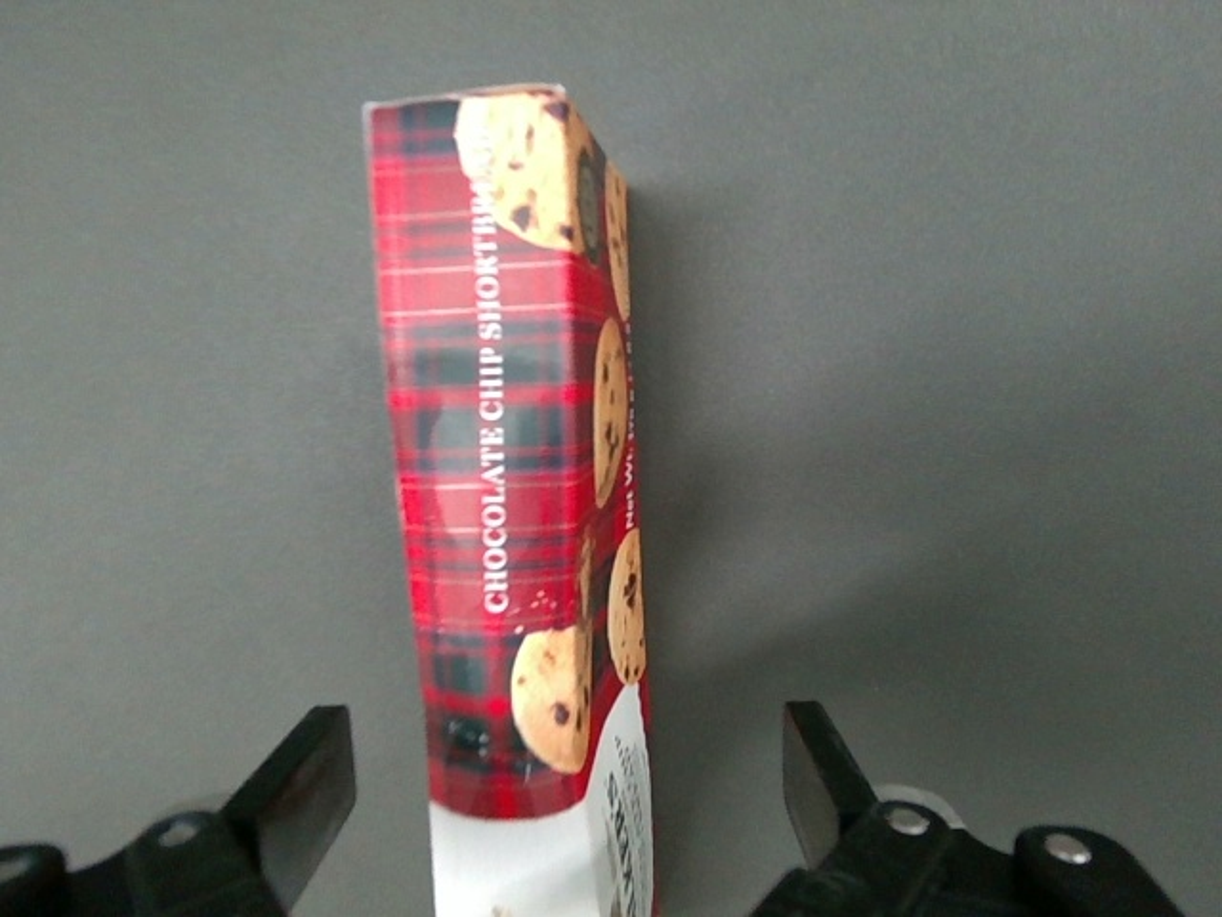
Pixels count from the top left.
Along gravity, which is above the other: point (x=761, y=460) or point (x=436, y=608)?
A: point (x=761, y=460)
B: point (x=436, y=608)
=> B
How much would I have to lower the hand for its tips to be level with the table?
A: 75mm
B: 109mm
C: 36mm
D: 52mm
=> A
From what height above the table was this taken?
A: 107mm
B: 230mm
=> B
